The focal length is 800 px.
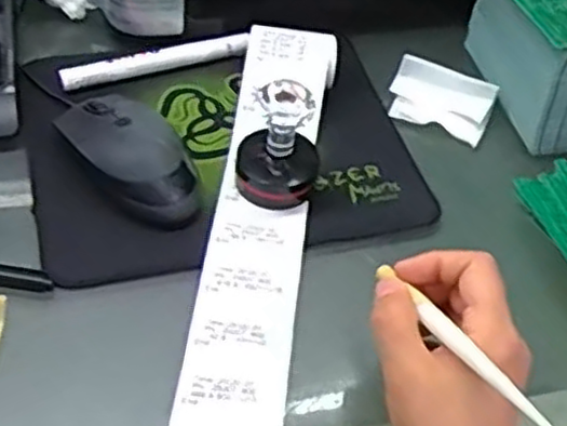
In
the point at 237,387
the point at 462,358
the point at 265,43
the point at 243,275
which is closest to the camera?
the point at 462,358

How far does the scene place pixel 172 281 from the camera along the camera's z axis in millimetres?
465

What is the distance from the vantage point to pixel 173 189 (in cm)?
49.5

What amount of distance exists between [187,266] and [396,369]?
15.3 cm

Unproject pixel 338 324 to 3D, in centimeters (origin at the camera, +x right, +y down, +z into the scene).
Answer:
(3.3, 6.7, 47.7)

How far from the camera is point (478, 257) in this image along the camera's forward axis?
392 mm

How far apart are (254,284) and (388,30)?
0.960 feet

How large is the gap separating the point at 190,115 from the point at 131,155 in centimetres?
9.1

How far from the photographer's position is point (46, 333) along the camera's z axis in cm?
44.2

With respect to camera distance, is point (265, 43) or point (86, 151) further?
point (265, 43)

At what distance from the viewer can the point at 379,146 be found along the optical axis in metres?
0.56

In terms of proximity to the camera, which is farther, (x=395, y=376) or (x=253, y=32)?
(x=253, y=32)

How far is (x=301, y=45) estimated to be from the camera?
57.2cm

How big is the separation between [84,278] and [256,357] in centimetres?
11.6

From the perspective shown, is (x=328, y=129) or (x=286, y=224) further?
(x=328, y=129)

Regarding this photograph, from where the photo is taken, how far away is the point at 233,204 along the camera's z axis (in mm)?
516

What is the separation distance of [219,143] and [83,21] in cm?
18.2

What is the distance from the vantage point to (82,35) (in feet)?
2.08

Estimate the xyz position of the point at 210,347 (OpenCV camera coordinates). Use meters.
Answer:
(-0.040, 0.074, 0.435)

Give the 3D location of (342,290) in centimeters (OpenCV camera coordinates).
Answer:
(3.6, 4.7, 48.7)

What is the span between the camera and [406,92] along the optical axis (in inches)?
23.89

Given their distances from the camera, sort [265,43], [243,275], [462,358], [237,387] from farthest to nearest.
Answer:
[265,43], [243,275], [237,387], [462,358]

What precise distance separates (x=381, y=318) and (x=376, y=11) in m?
0.34
